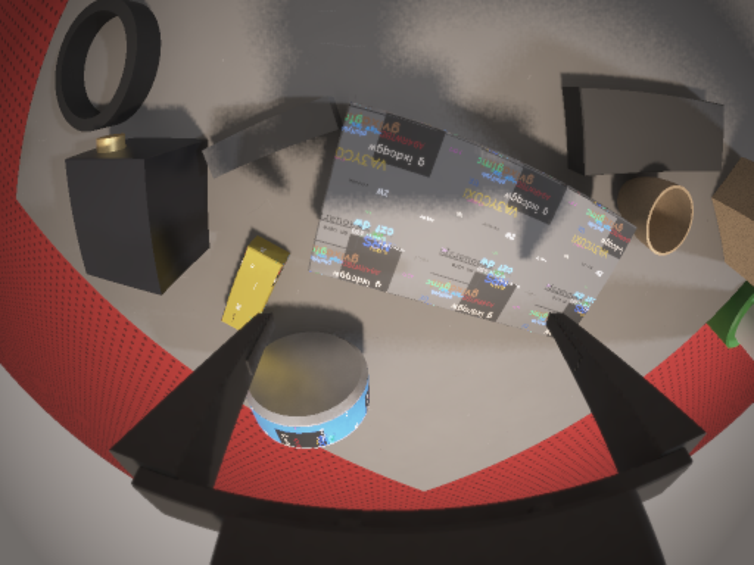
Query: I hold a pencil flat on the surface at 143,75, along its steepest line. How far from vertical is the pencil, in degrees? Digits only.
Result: 0
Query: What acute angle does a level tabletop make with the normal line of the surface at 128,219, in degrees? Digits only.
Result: 90
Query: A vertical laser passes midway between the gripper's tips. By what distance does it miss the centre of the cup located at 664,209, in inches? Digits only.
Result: 6.4
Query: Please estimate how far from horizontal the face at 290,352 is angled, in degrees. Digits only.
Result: 90
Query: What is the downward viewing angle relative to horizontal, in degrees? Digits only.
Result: 59
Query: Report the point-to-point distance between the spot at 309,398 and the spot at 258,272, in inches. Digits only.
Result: 3.3
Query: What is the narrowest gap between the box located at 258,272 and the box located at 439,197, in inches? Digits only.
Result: 1.2
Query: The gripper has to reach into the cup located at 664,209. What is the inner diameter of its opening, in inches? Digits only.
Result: 1.7
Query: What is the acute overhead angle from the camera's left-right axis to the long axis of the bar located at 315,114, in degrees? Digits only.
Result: 16
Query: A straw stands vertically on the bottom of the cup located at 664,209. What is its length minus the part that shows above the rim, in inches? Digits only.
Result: 1.4
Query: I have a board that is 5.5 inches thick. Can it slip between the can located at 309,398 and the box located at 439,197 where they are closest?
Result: No.
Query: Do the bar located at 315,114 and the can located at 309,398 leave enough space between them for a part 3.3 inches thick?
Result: Yes.
